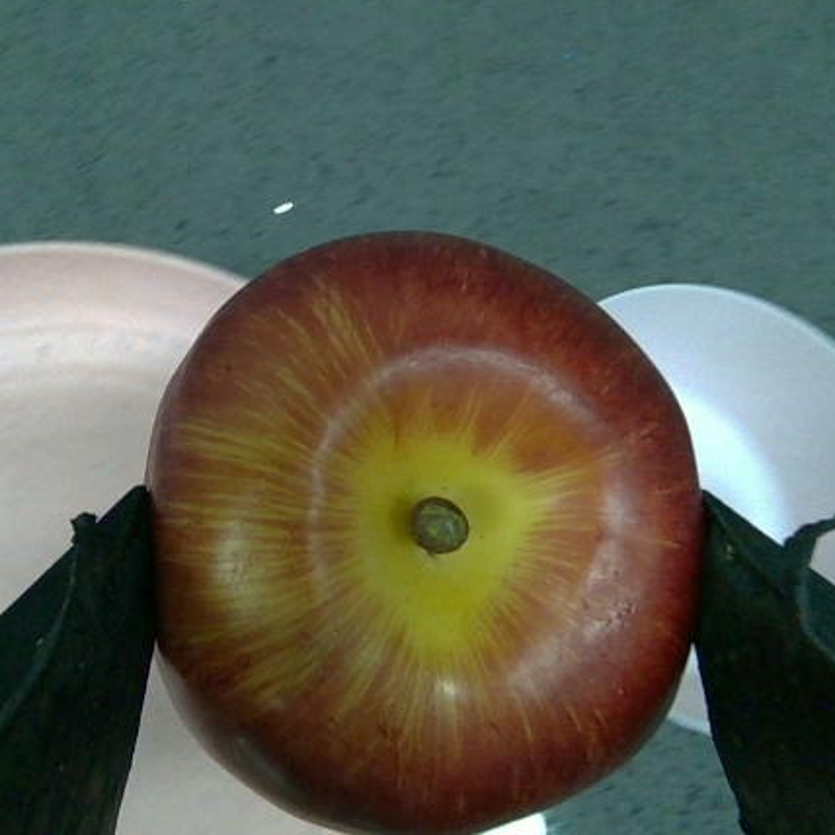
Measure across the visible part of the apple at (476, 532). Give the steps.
Physical span: about 6.5 cm
Endpoints: (153, 532), (701, 532)
Span in pixels = 701 - 153 = 548 px
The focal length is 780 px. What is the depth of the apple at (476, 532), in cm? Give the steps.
Depth = focal length * physical span / span in pixels = 780 * 6.5 / 548 = 9.3 cm
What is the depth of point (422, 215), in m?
0.277
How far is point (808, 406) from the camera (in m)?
0.223
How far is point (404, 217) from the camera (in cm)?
27.6
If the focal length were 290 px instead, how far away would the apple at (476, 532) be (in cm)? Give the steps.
Depth = focal length * physical span / span in pixels = 290 * 6.5 / 548 = 3.4 cm
